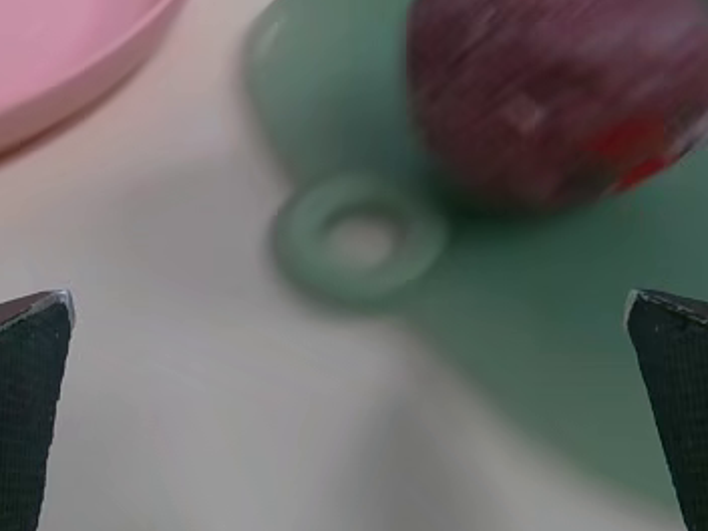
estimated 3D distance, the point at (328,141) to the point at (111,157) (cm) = 5.4
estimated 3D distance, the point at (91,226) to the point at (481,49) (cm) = 9.5
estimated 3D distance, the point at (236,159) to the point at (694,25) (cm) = 10.3
